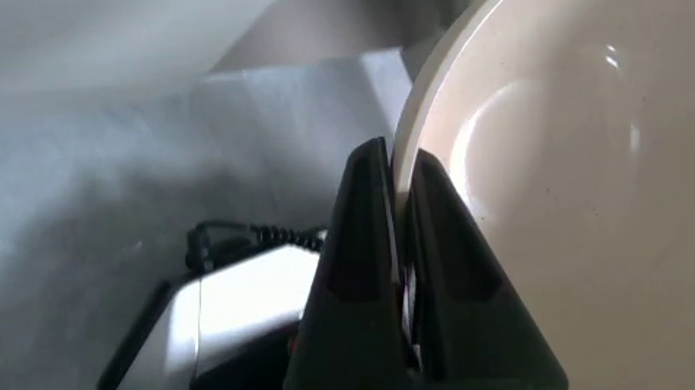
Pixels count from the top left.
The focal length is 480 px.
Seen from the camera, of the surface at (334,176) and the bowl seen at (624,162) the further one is the surface at (334,176).
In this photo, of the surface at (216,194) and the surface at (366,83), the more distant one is the surface at (366,83).
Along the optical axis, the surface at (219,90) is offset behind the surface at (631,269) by 23.2 inches.
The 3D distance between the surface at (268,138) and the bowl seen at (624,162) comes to 27.5 inches.
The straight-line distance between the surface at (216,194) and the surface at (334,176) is 9.0 inches.
